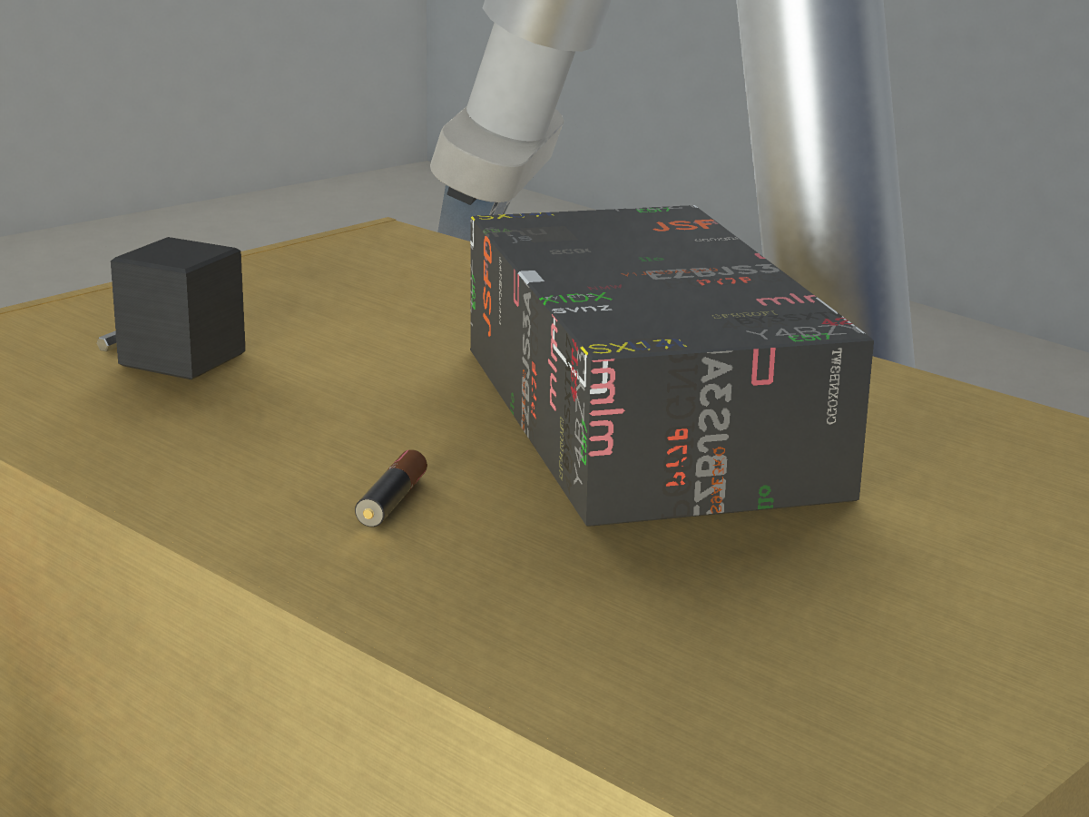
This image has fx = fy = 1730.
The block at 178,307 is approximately 51 millimetres in width.
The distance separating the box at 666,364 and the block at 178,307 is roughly 226 millimetres.
